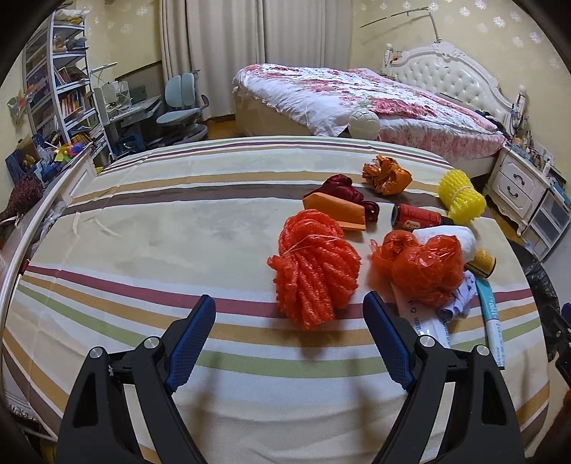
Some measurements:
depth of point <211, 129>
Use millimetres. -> 2207 mm
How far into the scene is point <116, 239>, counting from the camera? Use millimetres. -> 197 mm
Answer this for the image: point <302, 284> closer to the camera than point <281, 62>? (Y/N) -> Y
